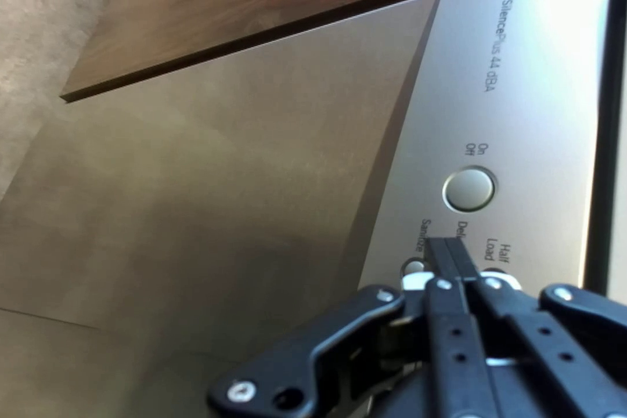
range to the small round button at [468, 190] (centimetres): 19.5
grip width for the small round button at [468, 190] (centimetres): 2.2
